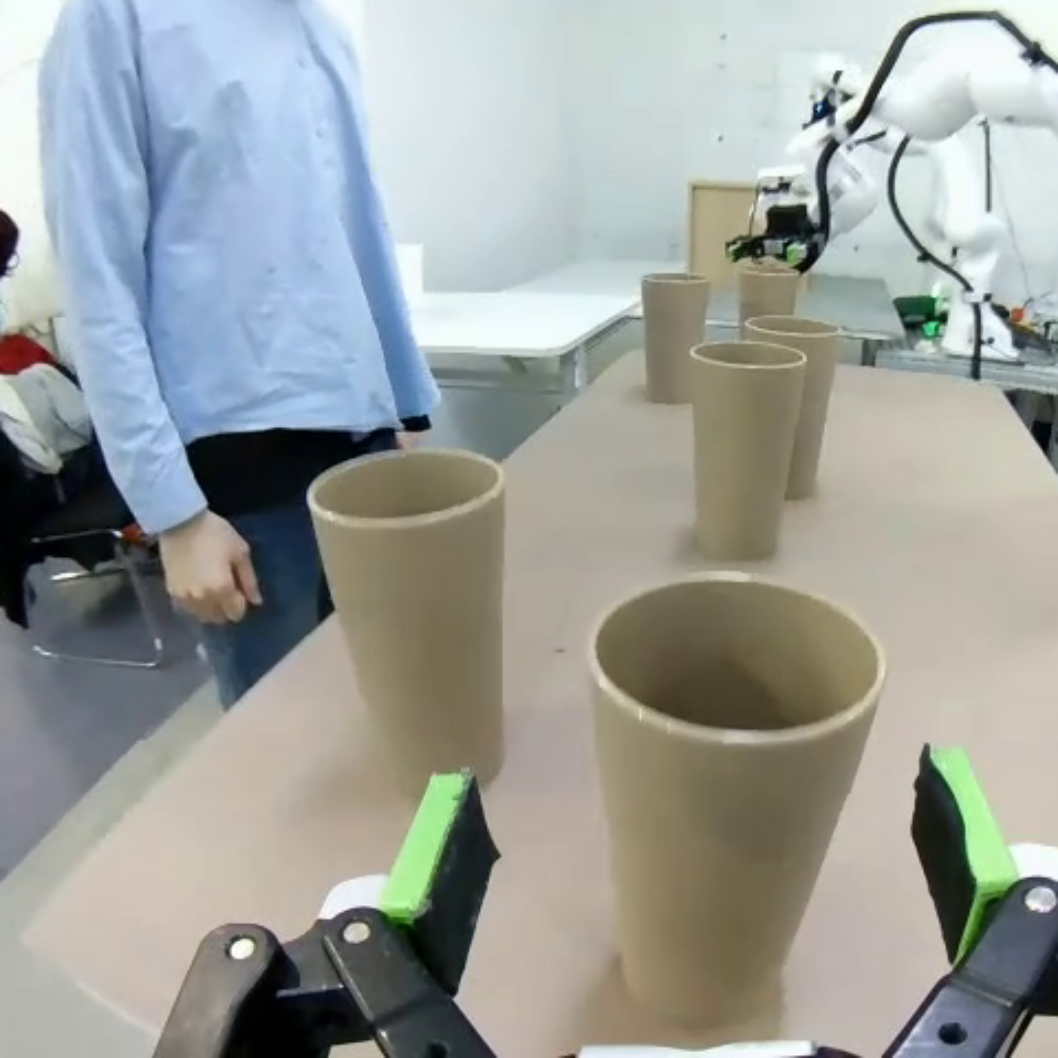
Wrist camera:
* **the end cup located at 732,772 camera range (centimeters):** 19.4
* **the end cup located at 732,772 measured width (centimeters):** 7.1
